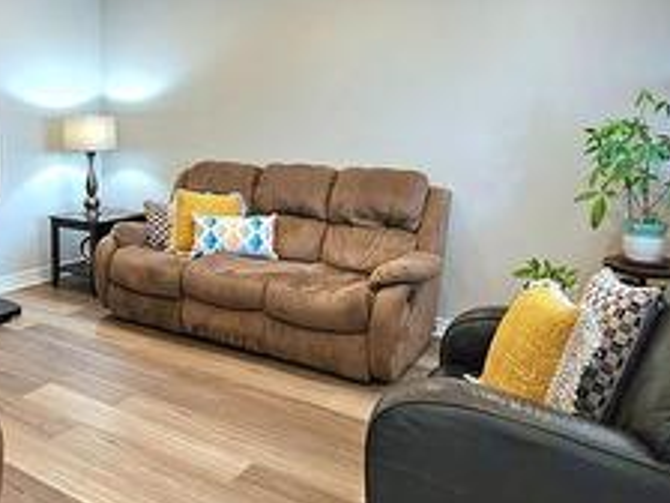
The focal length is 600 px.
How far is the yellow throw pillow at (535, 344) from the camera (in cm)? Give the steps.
Edges: (553, 283), (508, 396)
Physical size ≈ 33.8 cm
Size in the image = √((553 - 508)² + (396 - 283)²) = 122 px
Depth = focal length × physical size / size in the image = 600 × 33.8 / 122 = 166.2 cm
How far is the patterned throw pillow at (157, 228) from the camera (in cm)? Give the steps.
Edges: (157, 200), (157, 249)
Physical size ≈ 32.2 cm
Size in the image = 249 - 200 = 49 px
Depth = focal length × physical size / size in the image = 600 × 32.2 / 49 = 394.3 cm
